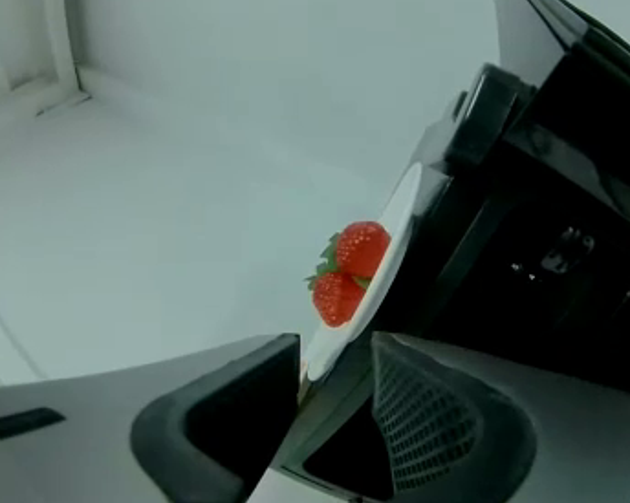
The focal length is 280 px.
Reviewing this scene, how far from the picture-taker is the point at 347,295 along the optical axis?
162 mm

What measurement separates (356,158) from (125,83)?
3.754 feet

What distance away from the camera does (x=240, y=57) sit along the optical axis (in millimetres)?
710

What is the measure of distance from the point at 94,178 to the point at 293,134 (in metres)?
0.786

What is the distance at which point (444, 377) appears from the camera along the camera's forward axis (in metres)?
0.075

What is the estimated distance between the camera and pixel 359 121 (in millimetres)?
707

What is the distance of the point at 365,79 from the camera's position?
617 mm

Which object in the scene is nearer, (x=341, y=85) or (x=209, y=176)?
(x=341, y=85)

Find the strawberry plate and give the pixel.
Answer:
[407, 209]

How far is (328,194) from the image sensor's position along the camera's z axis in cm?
93.5

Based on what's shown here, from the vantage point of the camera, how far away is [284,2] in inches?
21.29

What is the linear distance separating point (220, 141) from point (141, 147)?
0.374m

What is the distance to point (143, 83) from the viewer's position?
0.954 metres

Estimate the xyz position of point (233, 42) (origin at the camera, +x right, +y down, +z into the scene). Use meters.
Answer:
(-0.264, -0.623, 0.682)

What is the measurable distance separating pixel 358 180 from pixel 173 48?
0.829m

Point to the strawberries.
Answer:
(350,266)

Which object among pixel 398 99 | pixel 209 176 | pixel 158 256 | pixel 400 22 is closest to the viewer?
pixel 400 22

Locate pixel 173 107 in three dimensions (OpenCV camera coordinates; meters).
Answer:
(-0.593, -0.566, 0.968)

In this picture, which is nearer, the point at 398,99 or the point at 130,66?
the point at 398,99
